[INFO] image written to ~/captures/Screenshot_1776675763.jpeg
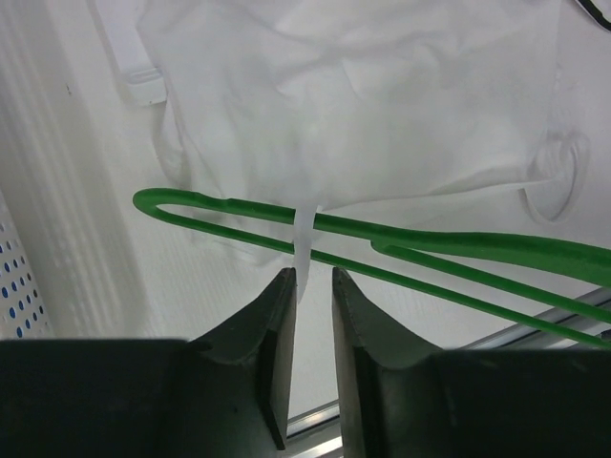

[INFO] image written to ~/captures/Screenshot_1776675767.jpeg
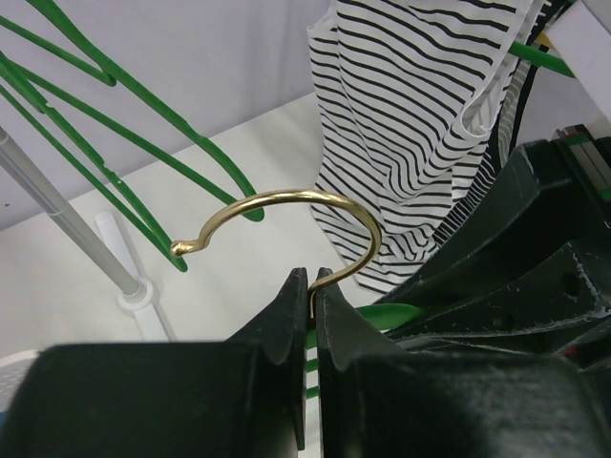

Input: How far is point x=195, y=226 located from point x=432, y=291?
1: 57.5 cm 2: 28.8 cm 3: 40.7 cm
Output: 1
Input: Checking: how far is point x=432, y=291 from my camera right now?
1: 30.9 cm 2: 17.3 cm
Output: 2
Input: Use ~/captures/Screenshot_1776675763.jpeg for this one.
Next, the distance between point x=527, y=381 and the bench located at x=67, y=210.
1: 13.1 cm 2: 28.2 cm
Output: 2
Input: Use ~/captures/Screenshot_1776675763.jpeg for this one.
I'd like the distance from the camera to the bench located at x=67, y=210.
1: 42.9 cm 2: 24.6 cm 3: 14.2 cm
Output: 2
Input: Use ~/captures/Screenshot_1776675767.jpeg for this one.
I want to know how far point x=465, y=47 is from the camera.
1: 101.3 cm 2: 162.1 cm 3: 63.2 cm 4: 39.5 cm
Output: 4
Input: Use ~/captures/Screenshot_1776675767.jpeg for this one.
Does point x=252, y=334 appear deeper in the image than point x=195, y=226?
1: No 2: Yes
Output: 1
